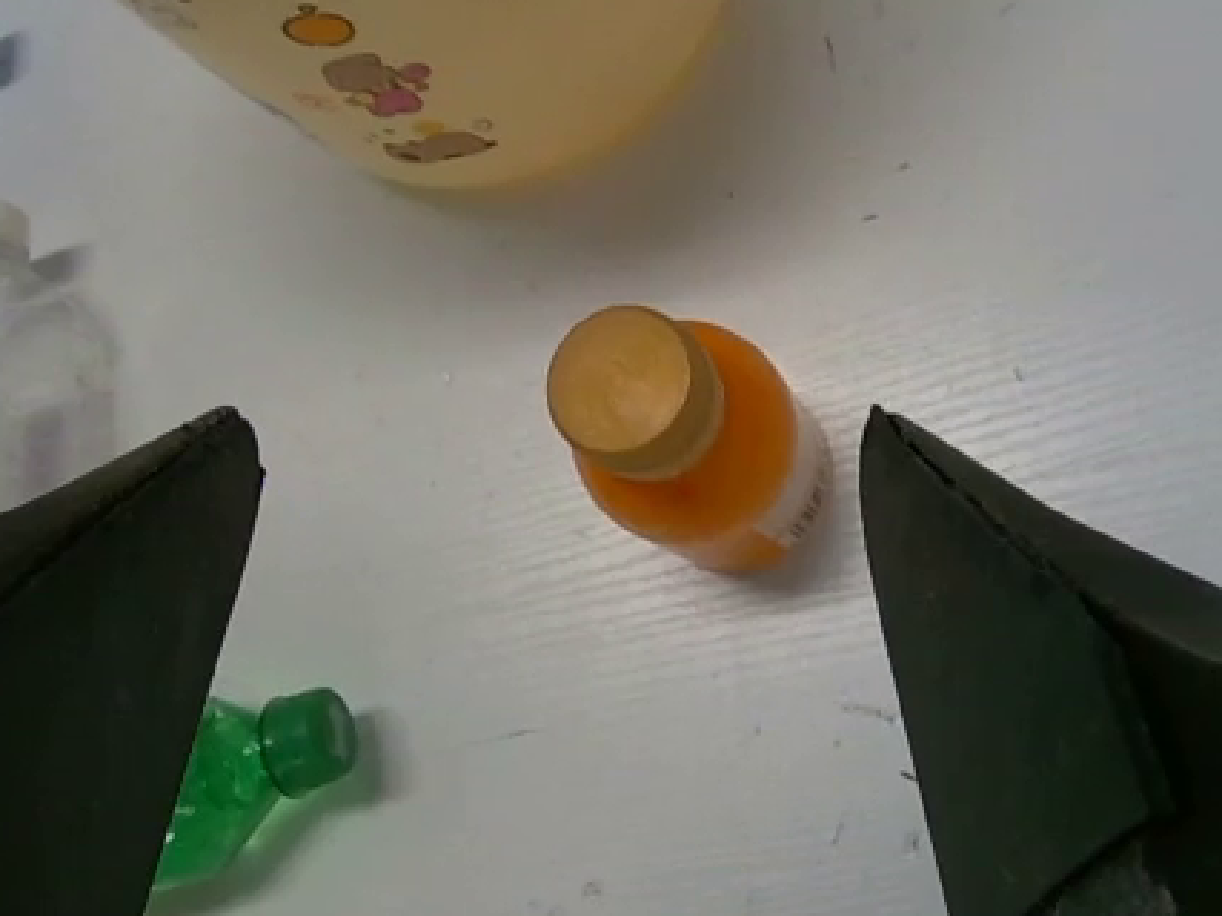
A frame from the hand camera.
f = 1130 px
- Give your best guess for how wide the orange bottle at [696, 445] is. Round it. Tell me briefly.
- For the orange bottle at [696, 445], the width is 2 inches.
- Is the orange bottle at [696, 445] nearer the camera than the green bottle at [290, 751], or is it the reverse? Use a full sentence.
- The nearer to the camera, of the orange bottle at [696, 445] and the green bottle at [290, 751], is the orange bottle.
